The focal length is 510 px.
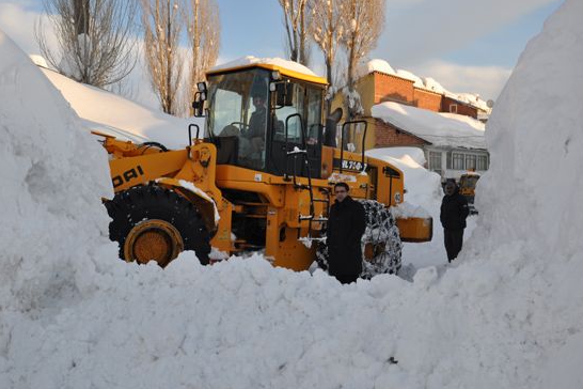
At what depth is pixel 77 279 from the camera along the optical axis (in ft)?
10.3

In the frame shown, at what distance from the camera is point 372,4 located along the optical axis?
20746mm

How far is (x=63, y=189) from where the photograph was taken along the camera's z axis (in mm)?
3429

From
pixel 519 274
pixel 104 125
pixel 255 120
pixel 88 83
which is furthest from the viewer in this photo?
pixel 88 83

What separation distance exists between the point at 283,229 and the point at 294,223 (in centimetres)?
19

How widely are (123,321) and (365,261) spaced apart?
4.22 metres

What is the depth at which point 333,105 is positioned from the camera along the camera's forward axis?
24.5m

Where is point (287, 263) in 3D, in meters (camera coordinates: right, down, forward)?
(-0.05, 0.88, 6.46)

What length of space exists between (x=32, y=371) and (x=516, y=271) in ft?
8.60

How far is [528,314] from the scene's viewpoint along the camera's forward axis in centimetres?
245

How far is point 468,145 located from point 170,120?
53.6ft

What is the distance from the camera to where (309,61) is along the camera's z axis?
20640 millimetres

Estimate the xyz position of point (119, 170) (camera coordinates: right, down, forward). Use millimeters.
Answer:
(-1962, -274, 5733)

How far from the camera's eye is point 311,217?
6224 millimetres

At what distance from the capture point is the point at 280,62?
6.36m

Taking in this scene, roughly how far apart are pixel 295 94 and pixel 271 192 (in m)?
1.26

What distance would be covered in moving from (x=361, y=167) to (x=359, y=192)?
1.28 ft

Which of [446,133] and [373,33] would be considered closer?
[373,33]

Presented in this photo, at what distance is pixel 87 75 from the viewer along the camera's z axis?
17.6 m

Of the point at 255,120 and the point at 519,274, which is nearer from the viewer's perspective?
the point at 519,274

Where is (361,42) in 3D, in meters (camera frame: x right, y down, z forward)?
(2.87, -6.24, 20.85)

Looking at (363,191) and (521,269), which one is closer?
(521,269)

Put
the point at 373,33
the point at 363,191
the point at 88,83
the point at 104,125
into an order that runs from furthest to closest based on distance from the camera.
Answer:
the point at 373,33, the point at 88,83, the point at 104,125, the point at 363,191
